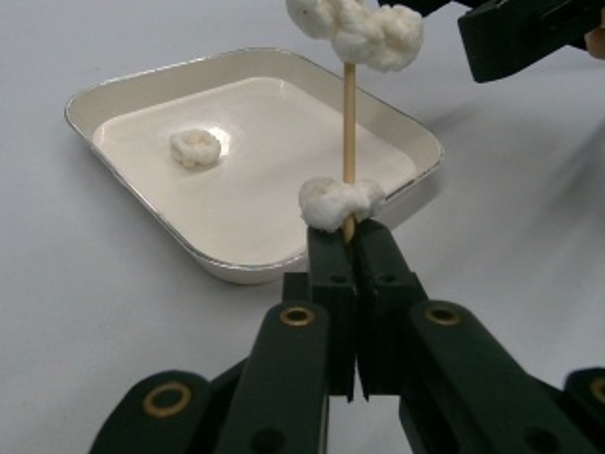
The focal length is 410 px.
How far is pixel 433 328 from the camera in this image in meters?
0.065

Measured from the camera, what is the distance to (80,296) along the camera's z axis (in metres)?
0.143

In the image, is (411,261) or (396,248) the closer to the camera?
(396,248)

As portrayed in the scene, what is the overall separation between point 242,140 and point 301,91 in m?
0.071

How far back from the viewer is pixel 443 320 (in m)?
0.067

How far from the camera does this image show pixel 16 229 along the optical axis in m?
0.159

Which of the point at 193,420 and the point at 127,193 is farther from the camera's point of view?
the point at 127,193

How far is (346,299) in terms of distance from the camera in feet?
0.247

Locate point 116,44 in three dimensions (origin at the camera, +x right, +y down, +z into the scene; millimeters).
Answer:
(-131, -128, 284)

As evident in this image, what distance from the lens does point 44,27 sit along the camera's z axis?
0.942ft

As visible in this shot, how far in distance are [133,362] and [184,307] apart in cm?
2.5

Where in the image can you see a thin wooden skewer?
[350,104]

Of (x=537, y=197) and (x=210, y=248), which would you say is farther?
(x=537, y=197)

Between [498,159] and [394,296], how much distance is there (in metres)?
0.209

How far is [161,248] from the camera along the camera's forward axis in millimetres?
163

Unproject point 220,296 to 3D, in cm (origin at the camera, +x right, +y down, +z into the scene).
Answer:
(-3.0, 2.6, 15.1)

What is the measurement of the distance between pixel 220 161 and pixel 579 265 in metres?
0.178

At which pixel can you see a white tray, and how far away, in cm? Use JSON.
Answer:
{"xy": [127, 80], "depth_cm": 21.5}

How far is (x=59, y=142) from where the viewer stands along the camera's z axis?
201 mm
